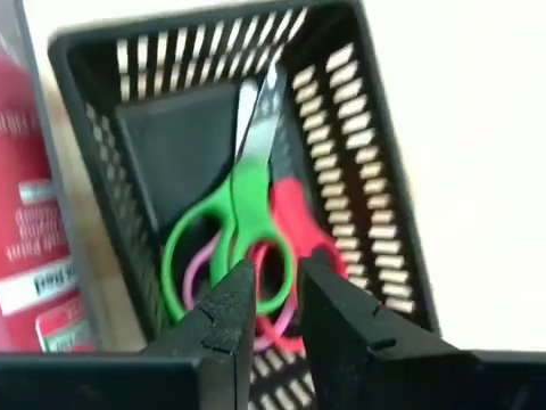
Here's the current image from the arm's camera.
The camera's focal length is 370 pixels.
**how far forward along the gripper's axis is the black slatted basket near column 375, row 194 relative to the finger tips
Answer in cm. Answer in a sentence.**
The black slatted basket near column 375, row 194 lies ahead of the gripper tips, along the gripper axis, by 5.0 centimeters.

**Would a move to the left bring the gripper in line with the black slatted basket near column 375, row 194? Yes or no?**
No.

